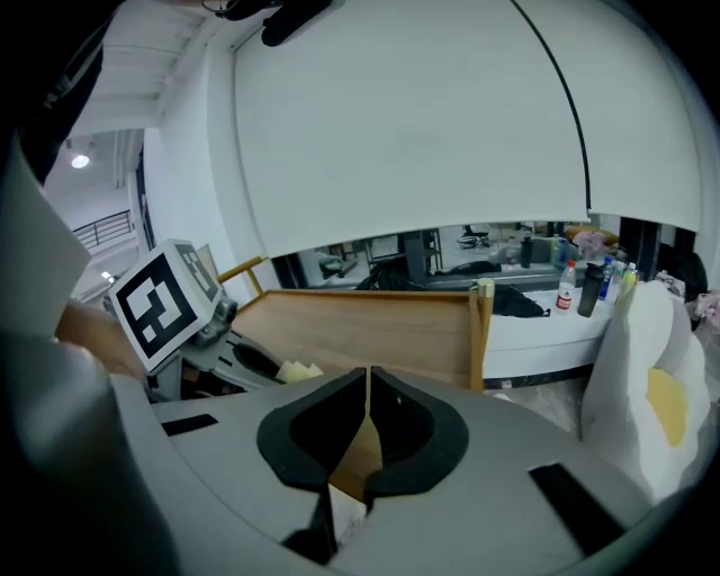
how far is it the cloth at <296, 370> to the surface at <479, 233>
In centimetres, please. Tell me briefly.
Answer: Going straight from the cloth at <296, 370> to the surface at <479, 233> covers 404.0 cm.
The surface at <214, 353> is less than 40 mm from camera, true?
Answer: No.
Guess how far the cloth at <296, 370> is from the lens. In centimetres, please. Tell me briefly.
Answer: The cloth at <296, 370> appears at a camera distance of 16.0 cm.
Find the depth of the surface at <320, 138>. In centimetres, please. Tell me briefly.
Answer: The distance between the lens and the surface at <320, 138> is 60.9 cm.
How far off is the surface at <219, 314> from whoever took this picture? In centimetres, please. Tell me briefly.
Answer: The distance between the lens and the surface at <219, 314> is 12.8 cm.
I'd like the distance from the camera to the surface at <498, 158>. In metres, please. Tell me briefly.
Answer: The surface at <498, 158> appears at a camera distance of 0.443 m.
